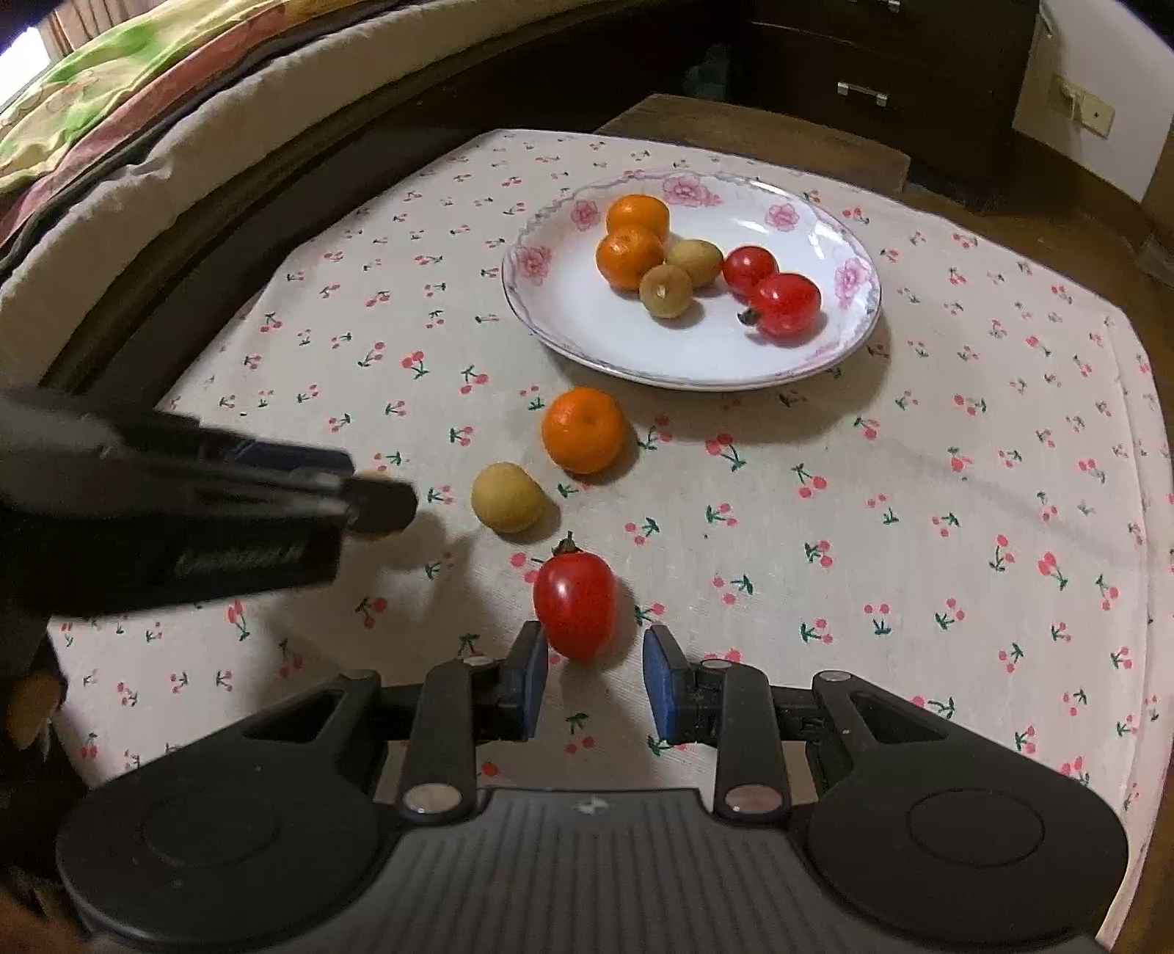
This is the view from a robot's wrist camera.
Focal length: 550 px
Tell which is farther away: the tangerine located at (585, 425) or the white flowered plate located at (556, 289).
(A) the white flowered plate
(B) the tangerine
A
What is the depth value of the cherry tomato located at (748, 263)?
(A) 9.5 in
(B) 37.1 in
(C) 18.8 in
A
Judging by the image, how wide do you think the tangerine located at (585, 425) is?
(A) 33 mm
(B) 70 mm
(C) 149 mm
A
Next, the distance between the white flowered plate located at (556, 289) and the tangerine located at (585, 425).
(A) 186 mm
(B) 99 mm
B
